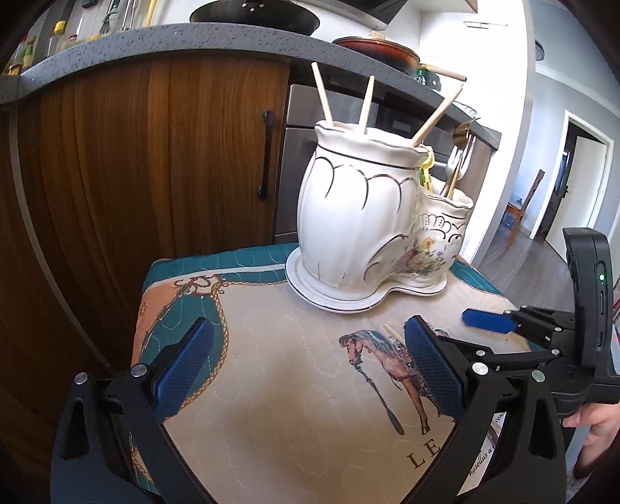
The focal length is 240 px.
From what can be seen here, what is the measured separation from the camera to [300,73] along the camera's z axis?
1.096 feet

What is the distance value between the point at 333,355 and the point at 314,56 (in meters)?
0.40

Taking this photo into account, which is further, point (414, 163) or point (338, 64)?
point (338, 64)

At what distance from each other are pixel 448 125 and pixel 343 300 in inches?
29.86

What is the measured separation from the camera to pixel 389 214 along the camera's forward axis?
0.15m

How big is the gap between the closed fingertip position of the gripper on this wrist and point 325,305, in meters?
0.06

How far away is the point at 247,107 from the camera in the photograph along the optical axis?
30.5 centimetres

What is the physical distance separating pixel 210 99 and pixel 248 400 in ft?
1.19

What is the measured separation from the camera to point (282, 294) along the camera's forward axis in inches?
8.72

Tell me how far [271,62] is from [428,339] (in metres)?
0.40

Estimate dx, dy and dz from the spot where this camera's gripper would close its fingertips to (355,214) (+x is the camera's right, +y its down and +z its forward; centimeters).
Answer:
(3.1, -6.0, 1.7)

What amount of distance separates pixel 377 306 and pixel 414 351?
128mm

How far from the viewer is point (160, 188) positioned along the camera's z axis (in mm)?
307

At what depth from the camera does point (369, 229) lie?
0.15 m

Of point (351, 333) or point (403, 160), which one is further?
point (351, 333)

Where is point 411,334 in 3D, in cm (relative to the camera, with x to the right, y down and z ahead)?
(5.1, 3.9, 10.4)

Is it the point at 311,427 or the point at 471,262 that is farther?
the point at 471,262

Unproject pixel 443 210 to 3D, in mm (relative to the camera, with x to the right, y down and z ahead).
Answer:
(116, -37, 176)

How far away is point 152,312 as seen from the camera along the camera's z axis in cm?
17.6

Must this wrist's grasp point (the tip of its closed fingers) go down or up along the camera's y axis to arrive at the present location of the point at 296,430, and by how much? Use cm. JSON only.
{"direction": "down", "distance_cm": 7.8}

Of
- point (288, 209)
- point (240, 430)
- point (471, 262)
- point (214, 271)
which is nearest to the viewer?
point (240, 430)

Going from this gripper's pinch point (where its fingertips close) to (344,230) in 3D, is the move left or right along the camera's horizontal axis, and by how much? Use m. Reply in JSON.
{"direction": "right", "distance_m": 0.025}

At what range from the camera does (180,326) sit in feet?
0.55

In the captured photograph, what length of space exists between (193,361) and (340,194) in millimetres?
124

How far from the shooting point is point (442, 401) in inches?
2.55

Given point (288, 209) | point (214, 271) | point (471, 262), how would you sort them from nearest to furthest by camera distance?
1. point (214, 271)
2. point (288, 209)
3. point (471, 262)

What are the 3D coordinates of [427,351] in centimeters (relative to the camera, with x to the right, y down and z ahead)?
(5.1, 4.0, 8.5)
